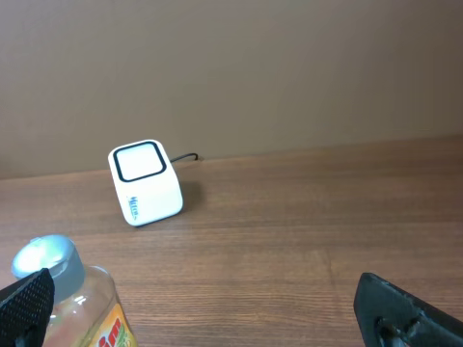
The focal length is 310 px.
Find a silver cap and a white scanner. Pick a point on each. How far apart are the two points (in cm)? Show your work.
Silver cap: pixel (49, 252), depth ≈ 16.0 cm
White scanner: pixel (146, 182), depth ≈ 45.2 cm
Difference across the image ≈ 2.7 cm
Depth difference = 45.2 − 16.0 = 29.2 cm
Straight-line distance = √(difference across the image² + depth difference²) = √(2.7² + 29.2²) = 29.3 cm
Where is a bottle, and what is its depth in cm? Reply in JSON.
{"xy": [88, 323], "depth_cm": 16.9}
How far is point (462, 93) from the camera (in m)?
0.524
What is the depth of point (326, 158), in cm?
55.6
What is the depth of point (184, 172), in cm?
60.0
